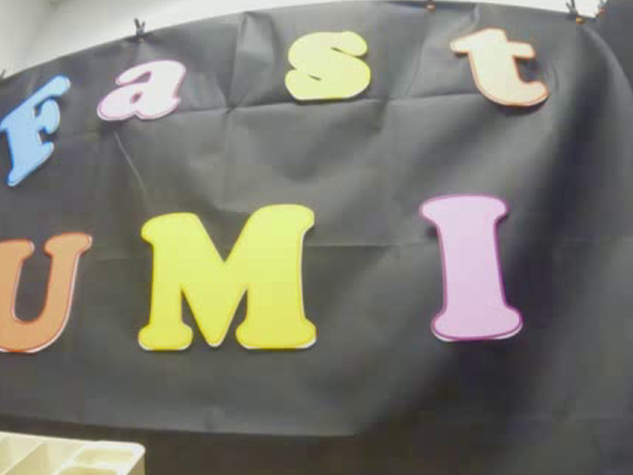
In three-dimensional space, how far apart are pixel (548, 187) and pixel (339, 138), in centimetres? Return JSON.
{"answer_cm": 42.7}

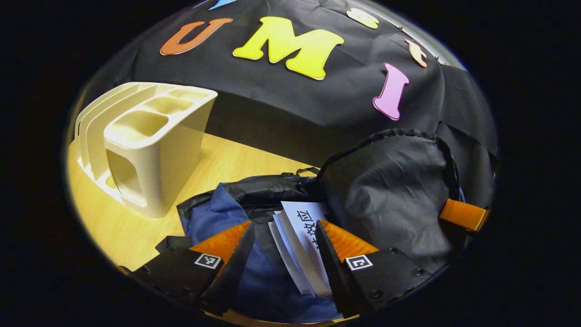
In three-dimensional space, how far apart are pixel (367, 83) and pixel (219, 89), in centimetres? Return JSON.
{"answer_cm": 52.3}

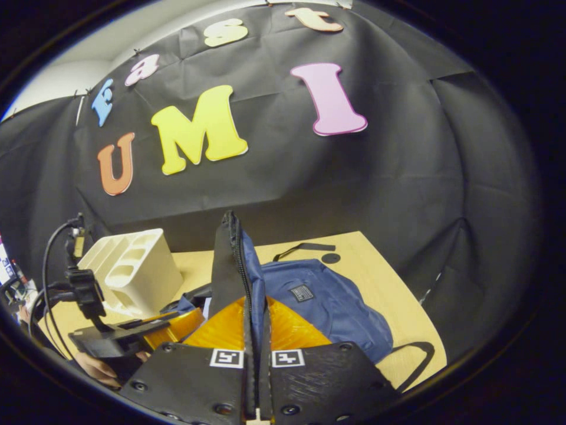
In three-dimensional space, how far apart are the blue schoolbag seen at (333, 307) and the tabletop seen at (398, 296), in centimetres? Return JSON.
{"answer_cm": 17.6}

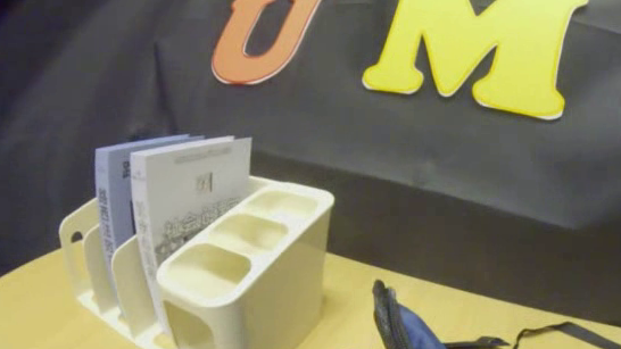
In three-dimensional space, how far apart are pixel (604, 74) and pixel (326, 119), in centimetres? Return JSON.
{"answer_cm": 48.7}

